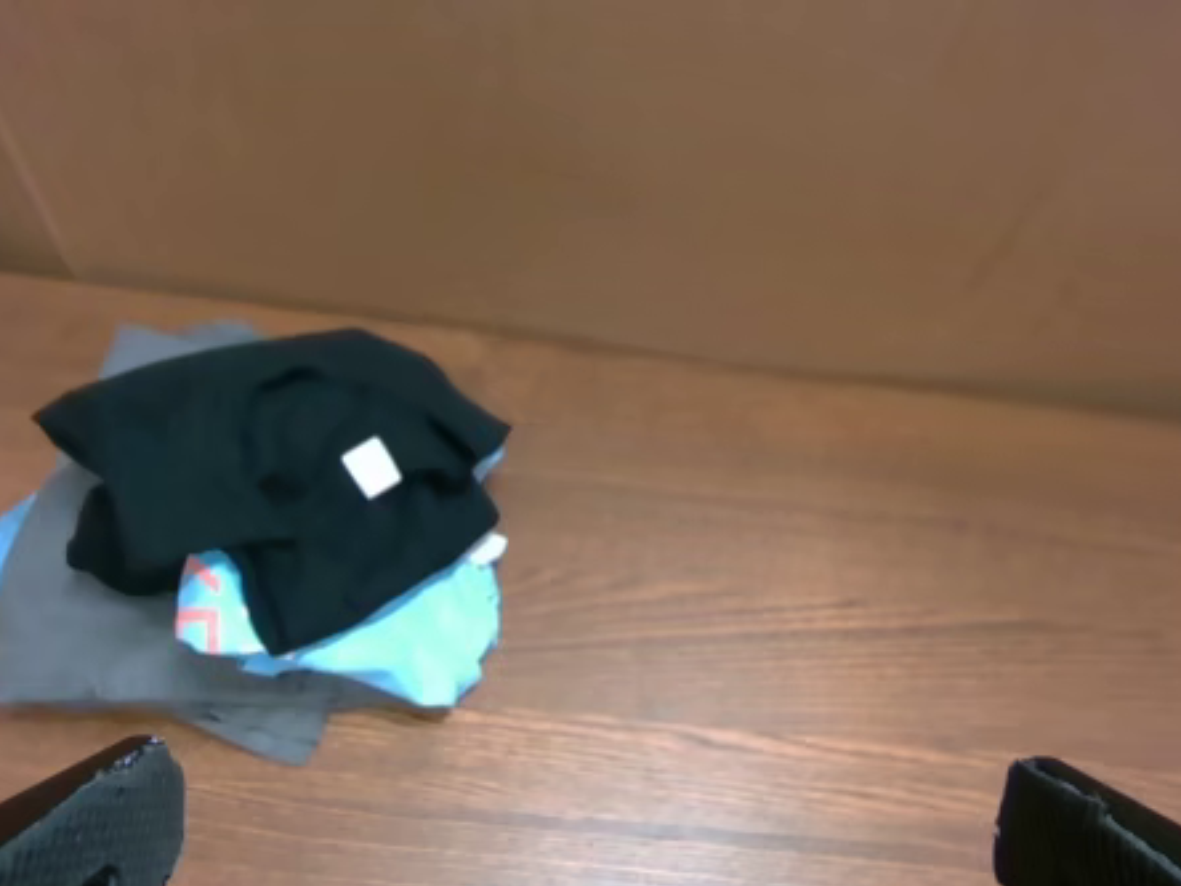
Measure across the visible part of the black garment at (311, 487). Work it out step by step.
Actual size ~ 27.8 cm
Edge pixels: (69, 541), (497, 446)
Apparent size = sqrt((497 - 69)**2 + (541 - 446)**2) = 438 px
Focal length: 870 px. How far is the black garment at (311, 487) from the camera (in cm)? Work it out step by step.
Distance from the camera = focal length * actual size / apparent size = 870 * 27.8 / 438 = 55.2 cm
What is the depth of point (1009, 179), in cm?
65.1
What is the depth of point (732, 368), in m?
0.858
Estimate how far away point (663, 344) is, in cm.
83.6
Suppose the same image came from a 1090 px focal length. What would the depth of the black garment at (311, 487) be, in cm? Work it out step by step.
Distance from the camera = focal length * actual size / apparent size = 1090 * 27.8 / 438 = 69.2 cm
